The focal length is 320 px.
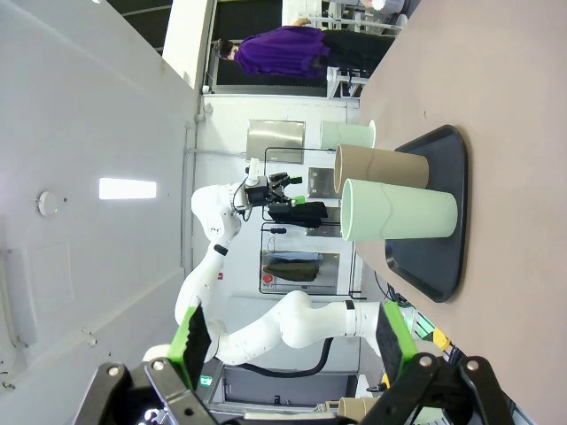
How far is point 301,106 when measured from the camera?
174.38 inches

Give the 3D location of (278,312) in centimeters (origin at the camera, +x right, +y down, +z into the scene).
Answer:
(-3.1, 27.6, 94.0)

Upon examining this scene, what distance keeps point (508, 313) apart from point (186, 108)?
4566mm

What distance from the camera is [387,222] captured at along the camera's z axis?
406 mm

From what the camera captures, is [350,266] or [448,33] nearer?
[448,33]

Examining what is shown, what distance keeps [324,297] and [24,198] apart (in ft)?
11.911

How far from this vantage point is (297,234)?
13.981ft

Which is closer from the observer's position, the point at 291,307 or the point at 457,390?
the point at 457,390

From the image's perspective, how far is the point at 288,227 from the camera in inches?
168.22

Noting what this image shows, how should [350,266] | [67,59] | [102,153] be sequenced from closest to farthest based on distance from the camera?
1. [67,59]
2. [102,153]
3. [350,266]

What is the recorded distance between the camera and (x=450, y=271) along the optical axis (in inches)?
16.41

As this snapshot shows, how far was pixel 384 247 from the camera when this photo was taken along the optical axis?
72.5cm

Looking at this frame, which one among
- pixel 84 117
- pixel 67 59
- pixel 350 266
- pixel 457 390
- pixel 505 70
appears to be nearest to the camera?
pixel 457 390

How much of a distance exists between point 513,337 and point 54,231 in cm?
232.9

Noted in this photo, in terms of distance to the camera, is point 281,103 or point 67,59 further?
point 281,103

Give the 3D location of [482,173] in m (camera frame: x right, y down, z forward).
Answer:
(0.242, -0.060, 0.349)

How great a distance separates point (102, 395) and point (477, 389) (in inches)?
4.52

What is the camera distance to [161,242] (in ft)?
11.707

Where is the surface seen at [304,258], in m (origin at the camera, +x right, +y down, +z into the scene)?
(0.200, 0.488, 4.137)

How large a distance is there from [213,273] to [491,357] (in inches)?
32.46

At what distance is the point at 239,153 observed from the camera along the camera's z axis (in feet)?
14.646

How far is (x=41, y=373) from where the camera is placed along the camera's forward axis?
1.449m

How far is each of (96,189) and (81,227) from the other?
35.4 cm
